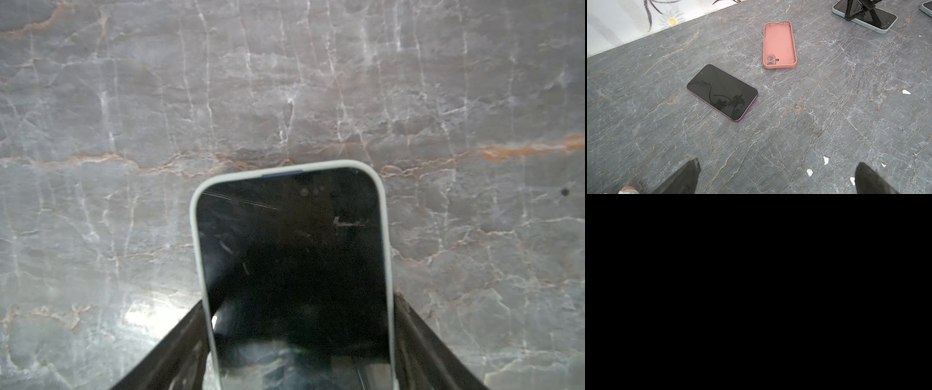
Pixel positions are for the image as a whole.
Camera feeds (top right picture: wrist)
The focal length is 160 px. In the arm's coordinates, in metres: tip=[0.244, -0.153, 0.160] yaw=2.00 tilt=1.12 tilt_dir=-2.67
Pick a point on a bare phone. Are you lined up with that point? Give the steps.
Bare phone: at (722, 92)
Going straight down, the gripper lands at: (785, 191)
Gap right in the image ≈ -0.118 m
Gap up in the image ≈ 0.156 m
Image right, in the arm's axes = (cos(yaw), sin(yaw)) = (cos(2.00), sin(2.00)) = (-0.416, 0.909)
Image up, in the arm's axes = (-sin(yaw), cos(yaw)) = (-0.909, -0.416)
Move = gap right · image right + gap up · image up = -0.118 · (-0.416, 0.909) + 0.156 · (-0.909, -0.416) = (-0.093, -0.172) m
Goal = tip + move = (0.244, -0.153) + (-0.093, -0.172) = (0.151, -0.325) m
Distance to move = √((-0.093)² + (-0.172)²) = 0.196 m
Lined up (within 0.02 m)? 0.196 ≥ 0.02, so no
